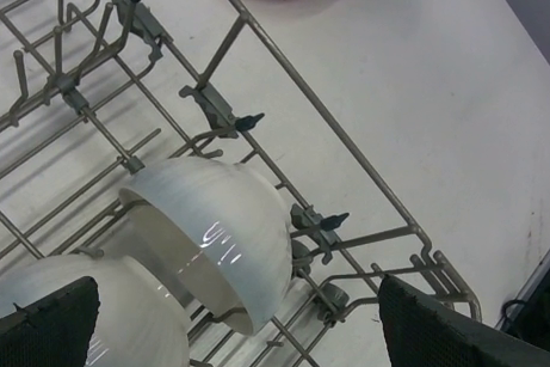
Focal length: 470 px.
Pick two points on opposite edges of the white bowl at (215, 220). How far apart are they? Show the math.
Actual size ≈ 9.7 cm
Edges: (160, 161), (283, 296)
Apparent size = sqrt((283 - 160)^2 + (296 - 161)^2) = 183 px
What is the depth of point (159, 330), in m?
0.22
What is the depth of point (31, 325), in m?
0.10
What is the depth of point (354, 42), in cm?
47.4
